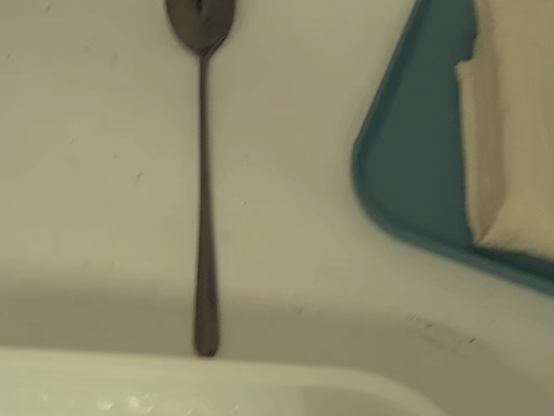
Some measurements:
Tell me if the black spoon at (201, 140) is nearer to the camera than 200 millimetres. Nope.
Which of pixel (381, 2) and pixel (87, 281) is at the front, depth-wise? The closer one is pixel (87, 281).
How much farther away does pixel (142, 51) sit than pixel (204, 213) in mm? Pixel (142, 51) is farther by 46 millimetres.
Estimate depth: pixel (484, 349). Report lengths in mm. 237 millimetres, roughly.
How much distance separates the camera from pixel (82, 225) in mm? About 261 millimetres from the camera.
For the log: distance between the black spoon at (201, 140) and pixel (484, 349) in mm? Best guess: 154 millimetres.
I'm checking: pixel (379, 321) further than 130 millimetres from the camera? Yep.
